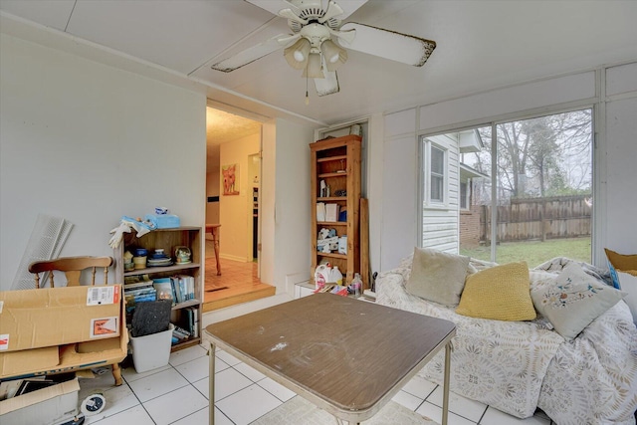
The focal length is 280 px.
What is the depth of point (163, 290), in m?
2.670
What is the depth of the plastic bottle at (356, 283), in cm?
359.2
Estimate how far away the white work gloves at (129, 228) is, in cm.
237.6
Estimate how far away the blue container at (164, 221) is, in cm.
261.0
